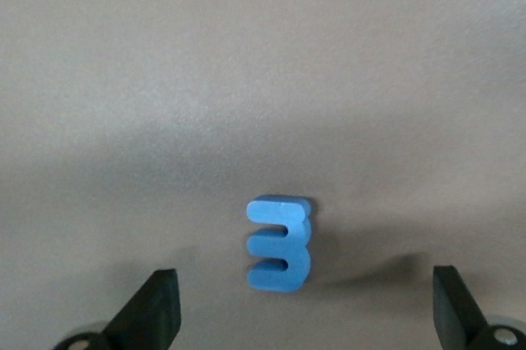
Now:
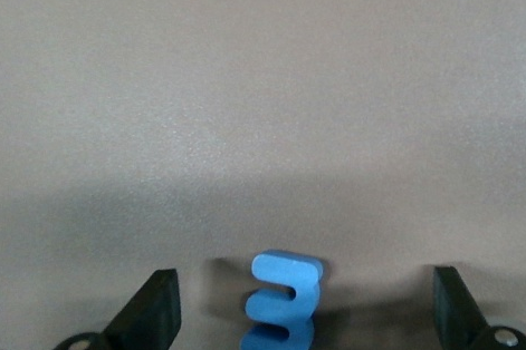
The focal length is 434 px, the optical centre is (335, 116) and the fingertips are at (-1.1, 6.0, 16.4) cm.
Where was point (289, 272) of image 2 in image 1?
[279, 213]
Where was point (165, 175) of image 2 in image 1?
[160, 142]
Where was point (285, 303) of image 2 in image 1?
[279, 240]
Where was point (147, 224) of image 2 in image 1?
[152, 187]
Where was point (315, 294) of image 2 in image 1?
[305, 229]
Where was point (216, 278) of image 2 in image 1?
[220, 222]
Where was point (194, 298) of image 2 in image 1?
[204, 242]
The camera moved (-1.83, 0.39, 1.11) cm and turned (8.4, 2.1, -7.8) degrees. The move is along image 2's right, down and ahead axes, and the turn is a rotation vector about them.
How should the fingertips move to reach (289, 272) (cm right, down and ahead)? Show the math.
Same point in image 1: (279, 213)
Lens distortion: small
With the camera's turn undone = (279, 213) rotated by (-8.4, -2.1, 7.8) degrees = (242, 273)
Parallax in x = 242 - 289 = -47 px
Pixels from centre = 242 - 335 = -93 px
Depth = (focal length · move right - pixels from centre · move ahead) / parallax = (434 · (-1.83) - (-93) · 1.11) / (-47) = (-794.22 - (-103.23)) / (-47) = -690.99 / (-47) = 14.7 cm
Right of the camera = (x - centre x) · depth / focal length = (289 - 335) · 14.7 / 434 = -1.6 cm
Down from the camera = (y - centre y) · depth / focal length = (272 - 116) · 14.7 / 434 = 5.3 cm
From the fingertips = (right, down, depth) - fingertips = (-1.6, 5.3, 14.7) - (-1.1, 6.0, 16.4) = (-0.5, -0.7, -1.7) cm
If I closed now, would that point be between the fingertips? yes
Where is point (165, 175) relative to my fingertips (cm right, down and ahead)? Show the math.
Same point in image 1: (160, 142)
Lens distortion: small
With the camera's turn undone = (160, 142) rotated by (-8.4, -2.1, 7.8) degrees = (132, 181)
Parallax in x = 132 - 165 = -33 px
Pixels from centre = 132 - 335 = -203 px
Depth = (focal length · move right - pixels from centre · move ahead) / parallax = (434 · (-1.83) - (-203) · 1.11) / (-33) = (-794.22 - (-225.33)) / (-33) = -568.89 / (-33) = 17.2 cm
Right of the camera = (x - centre x) · depth / focal length = (165 - 335) · 17.2 / 434 = -6.7 cm
Down from the camera = (y - centre y) · depth / focal length = (175 - 116) · 17.2 / 434 = 2.3 cm
From the fingertips = (right, down, depth) - fingertips = (-6.7, 2.3, 17.2) - (-1.1, 6.0, 16.4) = (-5.6, -3.7, 0.8) cm
If I closed now, would that point be between the fingertips? no
